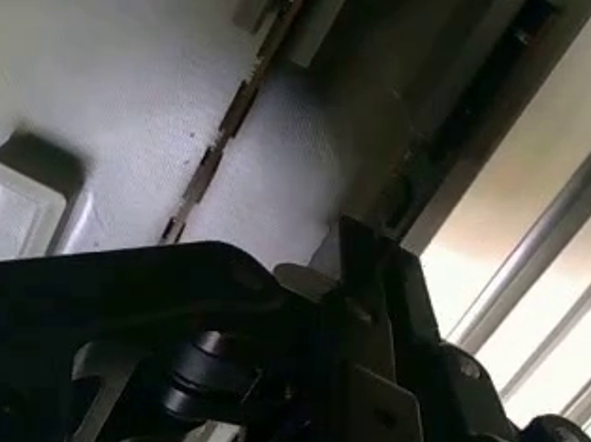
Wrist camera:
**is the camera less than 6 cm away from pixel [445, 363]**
no

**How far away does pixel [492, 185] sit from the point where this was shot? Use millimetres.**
165 mm, roughly.

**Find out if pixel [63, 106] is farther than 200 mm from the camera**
no

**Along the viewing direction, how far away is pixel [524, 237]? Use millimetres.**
170 mm.

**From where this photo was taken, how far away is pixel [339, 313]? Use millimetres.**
Depth: 114 mm.

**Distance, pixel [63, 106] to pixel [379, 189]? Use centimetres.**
About 6.8 cm.

